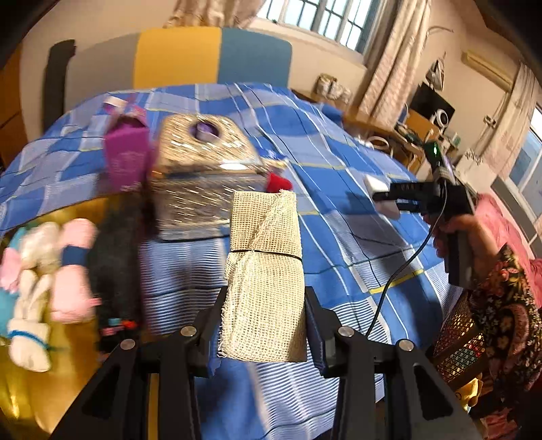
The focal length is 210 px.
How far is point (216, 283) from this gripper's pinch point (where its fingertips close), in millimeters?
96

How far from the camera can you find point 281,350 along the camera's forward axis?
0.09 meters

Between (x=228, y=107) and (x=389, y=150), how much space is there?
1.56 metres

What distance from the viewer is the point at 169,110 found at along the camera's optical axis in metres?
0.49

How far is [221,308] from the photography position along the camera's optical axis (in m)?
0.10

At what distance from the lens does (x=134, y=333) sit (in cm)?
14.1

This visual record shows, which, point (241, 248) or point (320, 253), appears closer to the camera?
point (241, 248)

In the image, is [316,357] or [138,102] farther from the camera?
[138,102]

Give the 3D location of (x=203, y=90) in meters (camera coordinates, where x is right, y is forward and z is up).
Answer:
(-0.249, 0.656, 0.583)

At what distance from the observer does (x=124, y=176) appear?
0.668 feet

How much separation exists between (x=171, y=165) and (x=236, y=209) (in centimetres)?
8.7

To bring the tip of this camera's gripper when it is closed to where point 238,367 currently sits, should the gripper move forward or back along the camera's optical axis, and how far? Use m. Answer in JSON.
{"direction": "forward", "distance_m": 0.026}

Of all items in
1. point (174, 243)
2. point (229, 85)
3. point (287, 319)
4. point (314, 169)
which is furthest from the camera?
point (229, 85)

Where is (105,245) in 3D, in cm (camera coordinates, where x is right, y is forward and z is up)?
(-12.9, 13.1, -0.7)

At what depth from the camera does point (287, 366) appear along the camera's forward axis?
0.16 m

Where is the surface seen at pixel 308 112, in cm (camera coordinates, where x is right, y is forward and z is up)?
(14.4, 61.7, 43.0)

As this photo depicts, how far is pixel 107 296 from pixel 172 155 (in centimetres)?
13.9

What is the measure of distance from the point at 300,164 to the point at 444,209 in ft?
1.02

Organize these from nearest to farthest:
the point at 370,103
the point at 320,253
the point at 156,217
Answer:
1. the point at 156,217
2. the point at 320,253
3. the point at 370,103

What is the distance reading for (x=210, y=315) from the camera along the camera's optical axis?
0.09 m

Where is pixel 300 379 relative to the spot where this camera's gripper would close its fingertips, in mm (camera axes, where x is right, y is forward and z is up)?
(32, 26, -96)

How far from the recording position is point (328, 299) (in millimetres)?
222

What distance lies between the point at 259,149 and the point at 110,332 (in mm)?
381

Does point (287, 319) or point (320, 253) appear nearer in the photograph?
point (287, 319)

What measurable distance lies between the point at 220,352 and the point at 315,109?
0.93 metres

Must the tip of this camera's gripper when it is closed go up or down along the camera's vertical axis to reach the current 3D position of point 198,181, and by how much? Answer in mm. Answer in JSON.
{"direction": "up", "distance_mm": 86}

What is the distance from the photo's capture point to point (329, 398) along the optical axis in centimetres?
15.0
